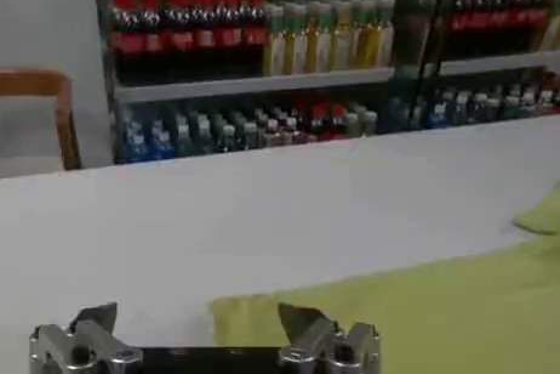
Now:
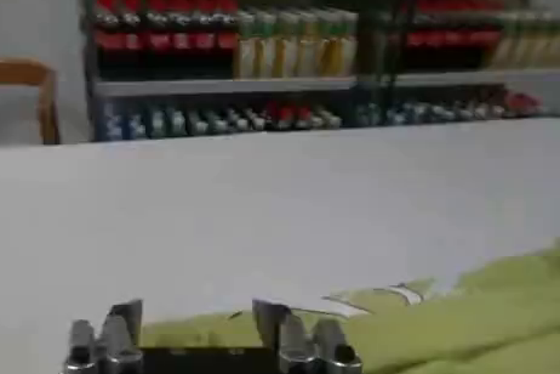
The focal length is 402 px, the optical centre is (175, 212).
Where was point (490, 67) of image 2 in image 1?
[540, 48]
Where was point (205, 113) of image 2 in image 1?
[232, 115]
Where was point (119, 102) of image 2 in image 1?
[141, 108]
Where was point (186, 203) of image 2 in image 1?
[279, 241]
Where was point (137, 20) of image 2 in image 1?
[157, 18]
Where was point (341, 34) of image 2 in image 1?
[377, 22]
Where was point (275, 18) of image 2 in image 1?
[306, 9]
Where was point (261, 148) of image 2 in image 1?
[341, 160]
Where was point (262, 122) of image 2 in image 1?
[293, 121]
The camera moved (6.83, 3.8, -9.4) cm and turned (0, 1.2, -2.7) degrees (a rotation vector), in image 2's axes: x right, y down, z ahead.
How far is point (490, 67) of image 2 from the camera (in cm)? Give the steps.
In image 1: (540, 48)
Lens distortion: small
Without the rotation = (540, 48) rotated by (0, -1.2, 2.7) degrees = (532, 68)
Parallax in x = 532 - 490 = 42 px
Pixels from centre = 532 - 175 = 357 px
Depth = (focal length * move right - pixels from centre * move ahead) / parallax = (402 * 6.83 - 357 * (-9.4)) / 42 = (2745.66 - (-3355.8)) / 42 = 6101.46 / 42 = 145.3 cm
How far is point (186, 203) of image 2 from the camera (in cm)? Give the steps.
In image 1: (279, 241)
Lens distortion: small
Without the rotation = (279, 241) rotated by (0, -1.2, 2.7) degrees = (269, 245)
Parallax in x = 269 - 186 = 83 px
Pixels from centre = 269 - 175 = 94 px
Depth = (focal length * move right - pixels from centre * move ahead) / parallax = (402 * 6.83 - 94 * (-9.4)) / 83 = (2745.66 - (-883.6)) / 83 = 3629.26 / 83 = 43.7 cm
